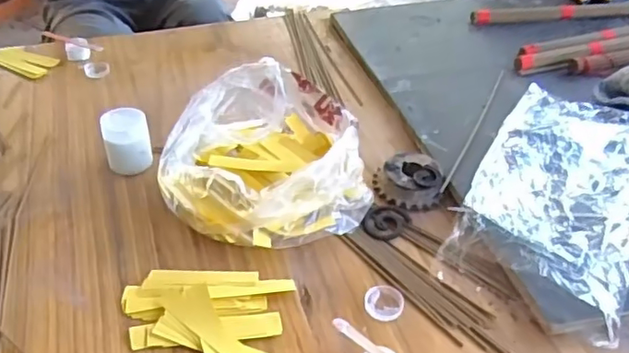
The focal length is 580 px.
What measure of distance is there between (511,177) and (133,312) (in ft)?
1.40

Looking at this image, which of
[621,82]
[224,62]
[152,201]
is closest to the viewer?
[152,201]

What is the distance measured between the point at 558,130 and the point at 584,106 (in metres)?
0.08

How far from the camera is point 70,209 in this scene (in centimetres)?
64.7

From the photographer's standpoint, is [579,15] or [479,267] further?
[579,15]

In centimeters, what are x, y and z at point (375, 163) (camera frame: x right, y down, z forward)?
(7.8, -1.6, 74.7)

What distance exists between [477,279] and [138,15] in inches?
35.96

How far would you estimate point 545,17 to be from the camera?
1.01 metres

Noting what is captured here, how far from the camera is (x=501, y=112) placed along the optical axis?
0.78 metres

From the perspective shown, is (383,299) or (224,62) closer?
(383,299)

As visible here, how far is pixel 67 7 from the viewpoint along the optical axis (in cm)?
113.9

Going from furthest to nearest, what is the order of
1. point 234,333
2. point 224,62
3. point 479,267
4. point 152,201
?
point 224,62 → point 152,201 → point 479,267 → point 234,333

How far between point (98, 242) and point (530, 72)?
65.2cm

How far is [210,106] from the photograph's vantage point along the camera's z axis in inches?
26.93

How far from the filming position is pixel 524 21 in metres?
1.01

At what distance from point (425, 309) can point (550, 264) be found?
13.0cm

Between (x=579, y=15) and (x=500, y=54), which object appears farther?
(x=579, y=15)

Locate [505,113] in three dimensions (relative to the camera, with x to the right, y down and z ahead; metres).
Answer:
(0.249, -0.082, 0.775)

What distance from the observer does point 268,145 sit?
28.93 inches

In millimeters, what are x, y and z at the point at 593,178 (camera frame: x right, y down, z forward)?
(314, 2, 675)

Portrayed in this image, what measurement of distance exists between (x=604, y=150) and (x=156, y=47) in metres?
0.66

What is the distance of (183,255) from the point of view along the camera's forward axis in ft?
1.99

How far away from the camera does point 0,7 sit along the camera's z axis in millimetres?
1819
